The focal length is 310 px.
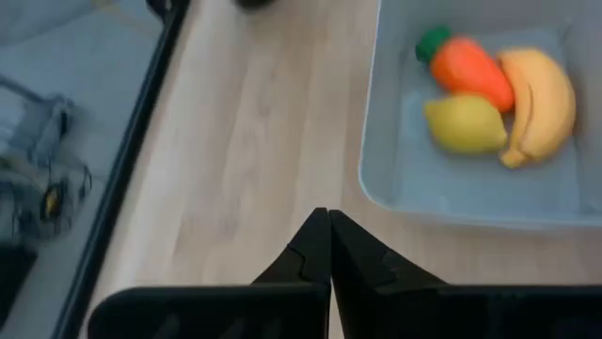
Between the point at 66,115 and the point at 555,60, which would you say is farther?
the point at 66,115

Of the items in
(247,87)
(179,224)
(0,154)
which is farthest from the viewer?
(0,154)

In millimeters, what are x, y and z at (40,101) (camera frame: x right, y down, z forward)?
(-2040, -551, 2342)

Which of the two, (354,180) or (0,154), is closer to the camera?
(354,180)

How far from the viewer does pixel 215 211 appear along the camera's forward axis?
32.6cm

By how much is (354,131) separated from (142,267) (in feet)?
0.912

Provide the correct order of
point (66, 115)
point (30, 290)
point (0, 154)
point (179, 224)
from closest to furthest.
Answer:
1. point (179, 224)
2. point (30, 290)
3. point (0, 154)
4. point (66, 115)

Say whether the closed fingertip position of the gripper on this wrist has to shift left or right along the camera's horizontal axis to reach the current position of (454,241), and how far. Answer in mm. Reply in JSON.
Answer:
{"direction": "right", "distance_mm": 100}

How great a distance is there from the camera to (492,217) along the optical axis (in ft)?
0.702

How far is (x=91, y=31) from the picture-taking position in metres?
2.695

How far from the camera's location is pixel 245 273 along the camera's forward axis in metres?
0.284

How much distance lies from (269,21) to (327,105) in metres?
0.172

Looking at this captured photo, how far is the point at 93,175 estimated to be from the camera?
1.971 meters

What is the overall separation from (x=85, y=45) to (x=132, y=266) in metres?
3.102

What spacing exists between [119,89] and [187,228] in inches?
90.77

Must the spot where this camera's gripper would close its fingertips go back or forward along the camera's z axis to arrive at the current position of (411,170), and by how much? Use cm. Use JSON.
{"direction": "forward", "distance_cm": 14.2}

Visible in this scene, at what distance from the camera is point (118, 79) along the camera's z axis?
2244 mm

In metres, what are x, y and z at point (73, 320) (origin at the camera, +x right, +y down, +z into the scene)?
(-0.263, 0.170, 0.346)

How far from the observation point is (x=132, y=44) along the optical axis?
234.0 cm

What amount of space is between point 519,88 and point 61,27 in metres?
3.988

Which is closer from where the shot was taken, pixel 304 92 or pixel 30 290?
pixel 304 92

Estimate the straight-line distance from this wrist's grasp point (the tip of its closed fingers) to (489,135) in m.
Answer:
0.160

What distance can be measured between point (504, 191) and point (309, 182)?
0.513ft

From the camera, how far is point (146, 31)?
91.69 inches

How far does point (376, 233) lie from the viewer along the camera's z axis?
24.6 cm

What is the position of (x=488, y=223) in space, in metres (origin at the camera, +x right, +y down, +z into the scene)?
(0.132, 0.037, 0.215)

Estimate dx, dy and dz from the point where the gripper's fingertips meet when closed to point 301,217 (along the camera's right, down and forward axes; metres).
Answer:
(-0.012, 0.022, 0.171)
